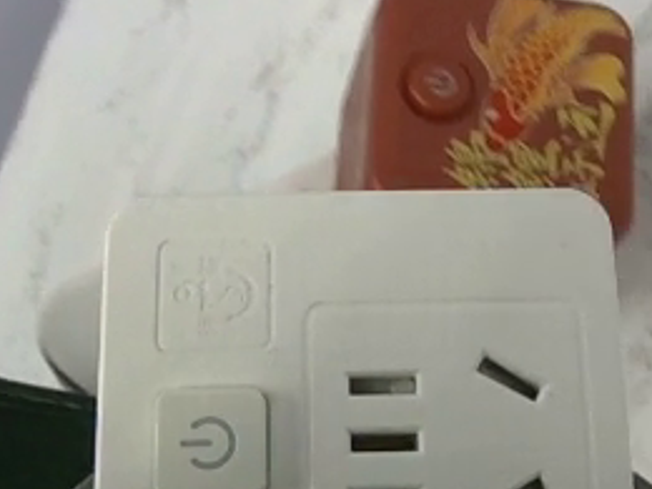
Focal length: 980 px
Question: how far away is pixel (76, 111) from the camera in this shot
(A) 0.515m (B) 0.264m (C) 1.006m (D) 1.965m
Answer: (A)

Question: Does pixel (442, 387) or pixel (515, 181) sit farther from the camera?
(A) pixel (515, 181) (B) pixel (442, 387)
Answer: (A)

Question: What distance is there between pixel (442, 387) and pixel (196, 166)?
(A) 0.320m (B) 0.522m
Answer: (A)

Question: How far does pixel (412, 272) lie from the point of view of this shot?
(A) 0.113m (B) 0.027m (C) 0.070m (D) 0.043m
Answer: (A)

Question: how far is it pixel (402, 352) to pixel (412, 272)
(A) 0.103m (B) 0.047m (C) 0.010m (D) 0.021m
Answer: (C)

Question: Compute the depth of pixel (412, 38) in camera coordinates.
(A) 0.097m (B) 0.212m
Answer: (B)

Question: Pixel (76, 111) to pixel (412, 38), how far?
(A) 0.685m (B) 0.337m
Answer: (B)

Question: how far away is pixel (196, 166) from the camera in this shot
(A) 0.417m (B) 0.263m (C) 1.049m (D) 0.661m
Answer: (A)

